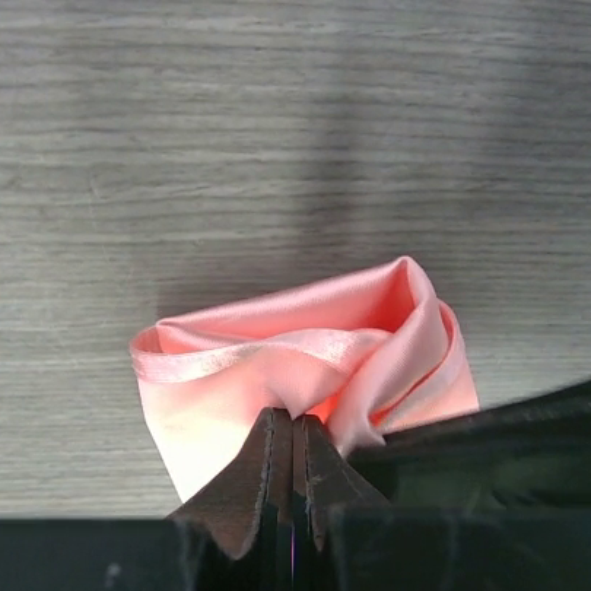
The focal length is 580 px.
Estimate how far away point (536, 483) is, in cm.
10.3
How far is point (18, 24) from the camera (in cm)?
12.9
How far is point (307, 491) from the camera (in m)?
0.090
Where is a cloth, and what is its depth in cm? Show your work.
Location: (358, 350)
Opposite edges: (145, 418), (459, 328)
Apparent span = √((459 − 145)² + (418 − 328)²) = 327 px
Physical span ≈ 9.0 cm
Depth = focal length × physical span / apparent span = 580 × 9.0 / 327 = 16.0 cm
